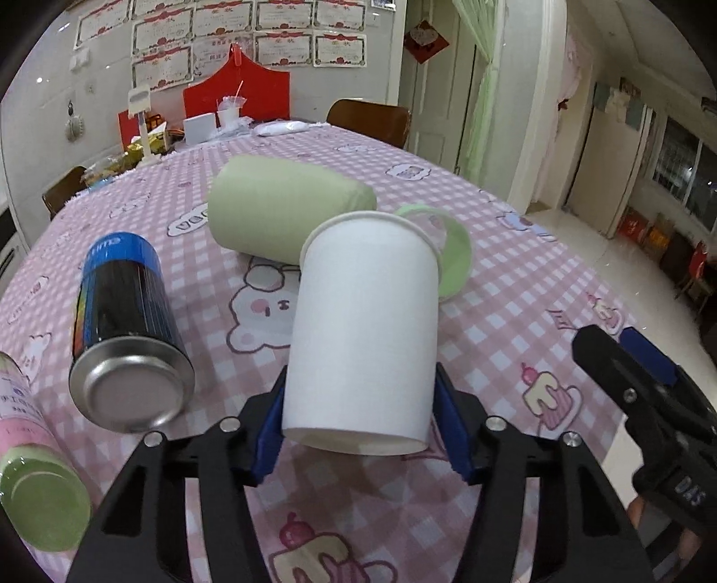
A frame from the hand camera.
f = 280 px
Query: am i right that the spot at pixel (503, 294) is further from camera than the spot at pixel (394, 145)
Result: no
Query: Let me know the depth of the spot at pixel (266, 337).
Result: approx. 15.6 cm
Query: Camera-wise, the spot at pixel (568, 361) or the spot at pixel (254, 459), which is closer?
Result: the spot at pixel (254, 459)
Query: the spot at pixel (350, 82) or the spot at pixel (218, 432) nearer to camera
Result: the spot at pixel (218, 432)
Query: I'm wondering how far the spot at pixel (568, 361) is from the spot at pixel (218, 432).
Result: approx. 20.5 cm
